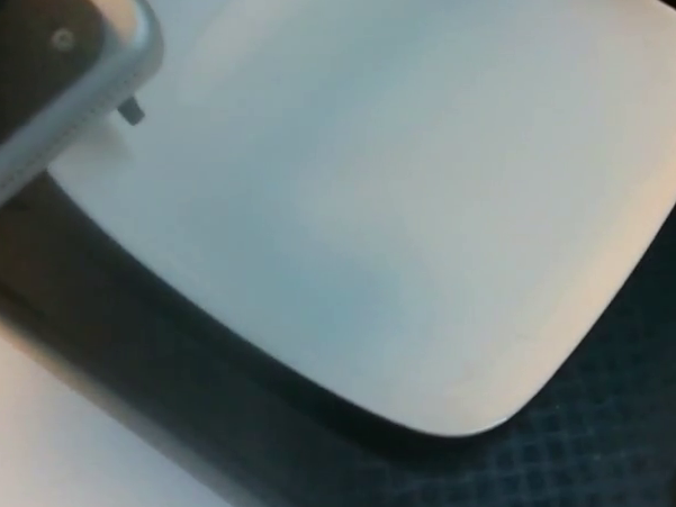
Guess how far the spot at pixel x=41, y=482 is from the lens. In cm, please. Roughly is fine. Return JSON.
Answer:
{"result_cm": 39}
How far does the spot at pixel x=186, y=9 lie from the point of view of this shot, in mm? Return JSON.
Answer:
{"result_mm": 470}
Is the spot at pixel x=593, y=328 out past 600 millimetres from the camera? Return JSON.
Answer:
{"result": false}
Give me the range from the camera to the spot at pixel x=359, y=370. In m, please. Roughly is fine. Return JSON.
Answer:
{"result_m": 0.40}
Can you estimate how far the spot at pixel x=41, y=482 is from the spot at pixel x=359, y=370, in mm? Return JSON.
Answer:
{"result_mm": 123}
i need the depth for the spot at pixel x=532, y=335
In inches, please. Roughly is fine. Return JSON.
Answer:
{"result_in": 16}
